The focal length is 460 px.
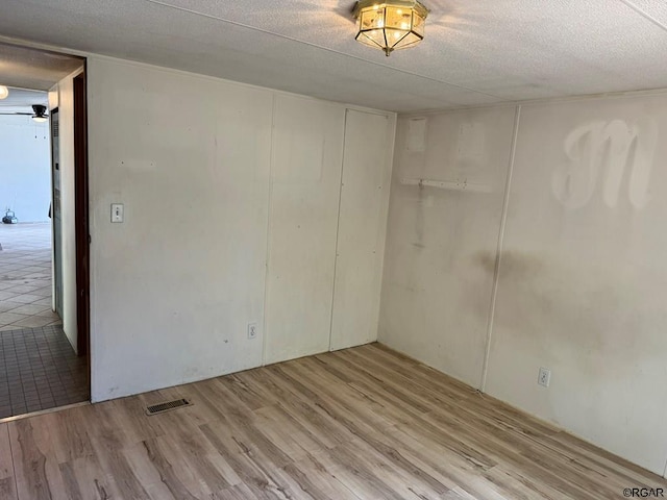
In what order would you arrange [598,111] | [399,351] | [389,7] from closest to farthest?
[389,7], [598,111], [399,351]

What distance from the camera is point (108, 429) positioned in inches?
102

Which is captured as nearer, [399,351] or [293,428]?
[293,428]

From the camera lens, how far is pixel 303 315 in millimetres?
3803

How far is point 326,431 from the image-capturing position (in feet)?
9.01

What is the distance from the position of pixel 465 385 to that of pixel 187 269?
222 cm

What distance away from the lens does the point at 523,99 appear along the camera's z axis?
2.98 m

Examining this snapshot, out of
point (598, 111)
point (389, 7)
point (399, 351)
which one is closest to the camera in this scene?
point (389, 7)

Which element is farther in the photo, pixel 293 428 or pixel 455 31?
pixel 293 428

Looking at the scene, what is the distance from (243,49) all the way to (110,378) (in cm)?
215

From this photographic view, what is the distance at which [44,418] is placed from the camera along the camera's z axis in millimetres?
2666

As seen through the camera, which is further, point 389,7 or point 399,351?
point 399,351

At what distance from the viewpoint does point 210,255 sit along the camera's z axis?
3195mm

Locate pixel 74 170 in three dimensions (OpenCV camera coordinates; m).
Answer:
(-1.90, -0.58, 3.37)

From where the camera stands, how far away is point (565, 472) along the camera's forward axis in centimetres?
249

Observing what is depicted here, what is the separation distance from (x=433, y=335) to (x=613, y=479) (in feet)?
5.13

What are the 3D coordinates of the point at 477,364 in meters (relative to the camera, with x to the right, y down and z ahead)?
(1.07, 0.85, 3.43)

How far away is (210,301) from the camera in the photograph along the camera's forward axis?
3258 mm

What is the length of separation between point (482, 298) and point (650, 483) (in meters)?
1.42

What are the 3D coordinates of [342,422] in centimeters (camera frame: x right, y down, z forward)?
(6, 108, 287)

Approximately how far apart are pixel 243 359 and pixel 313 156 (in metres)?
1.65

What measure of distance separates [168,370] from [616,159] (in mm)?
3102

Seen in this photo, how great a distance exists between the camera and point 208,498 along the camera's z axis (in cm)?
211
